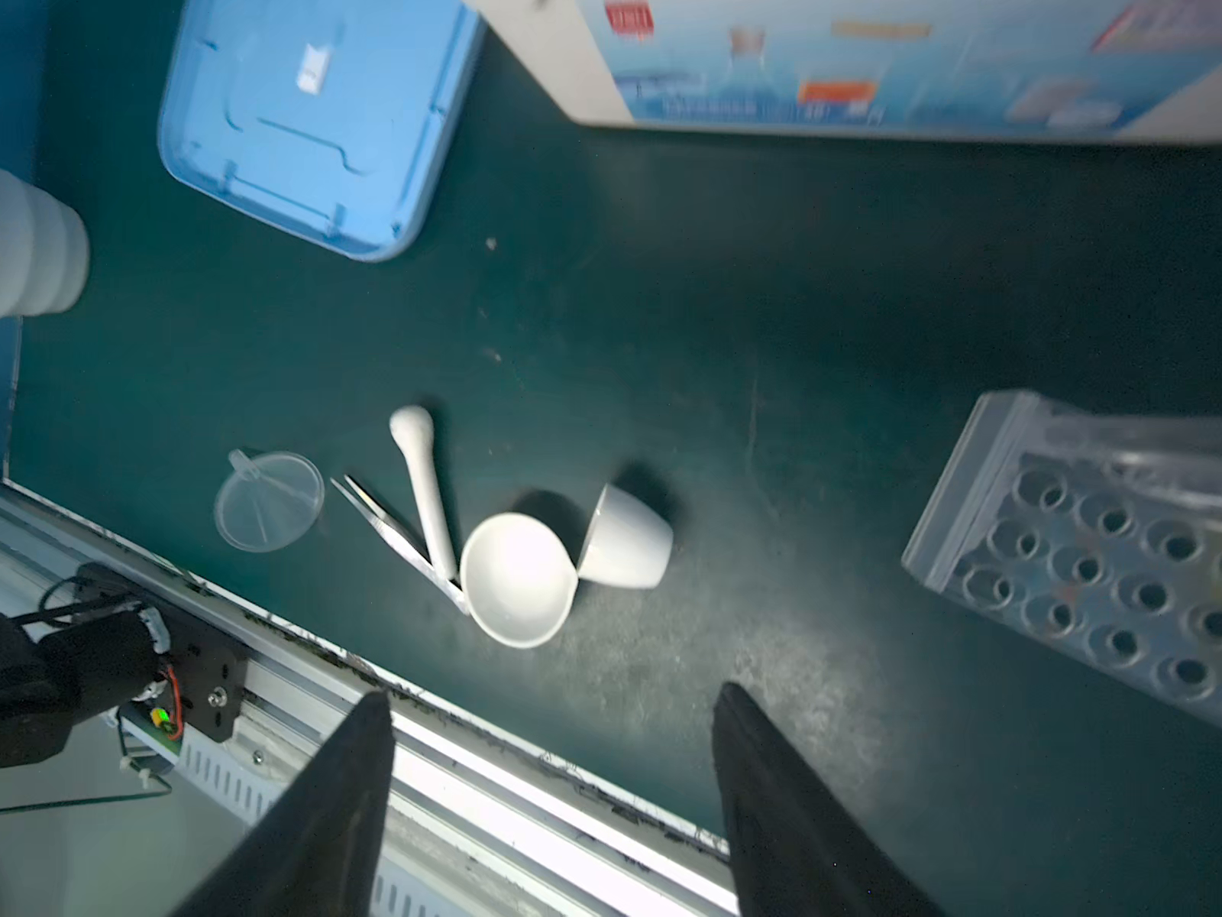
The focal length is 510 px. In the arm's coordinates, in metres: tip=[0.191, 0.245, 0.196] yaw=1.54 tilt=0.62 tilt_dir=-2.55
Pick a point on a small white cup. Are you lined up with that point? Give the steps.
Small white cup: pixel (626, 542)
Going straight down, the gripper lands at: (668, 541)
Gap right in the picture: about -0.017 m
Gap up in the picture: about 0.000 m
Picture right, in the arm's axes = (cos(yaw), sin(yaw)) = (cos(1.54), sin(1.54)) = (0.031, 1.000)
Picture up, in the arm's axes = (-sin(yaw), cos(yaw)) = (-1.000, 0.031)
Move = gap right * picture right + gap up * picture up = -0.017 * (0.031, 1.000) + 0.000 * (-1.000, 0.031) = (-0.001, -0.017) m
New position = tip + move = (0.191, 0.245) + (-0.001, -0.017) = (0.190, 0.228) m
Length of the move = sqrt((-0.001)^2 + (-0.017)^2) = 0.017 m
Lined up (within 0.02 m)? 0.017 < 0.02, so yes
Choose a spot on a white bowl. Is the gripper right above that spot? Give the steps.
White bowl: pixel (519, 578)
Going straight down, the gripper lands at: (668, 541)
Gap right in the picture: about -0.081 m
Gap up in the picture: about -0.027 m
Picture right, in the arm's axes = (cos(yaw), sin(yaw)) = (cos(1.54), sin(1.54)) = (0.031, 1.000)
Picture up, in the arm's axes = (-sin(yaw), cos(yaw)) = (-1.000, 0.031)
Move = gap right * picture right + gap up * picture up = -0.081 * (0.031, 1.000) + (-0.027) * (-1.000, 0.031) = (0.024, -0.082) m
New position = tip + move = (0.191, 0.245) + (0.024, -0.082) = (0.215, 0.163) m
Length of the move = sqrt(0.024^2 + (-0.082)^2) = 0.085 m
Lined up (within 0.02 m)? 0.085 >= 0.02, so no
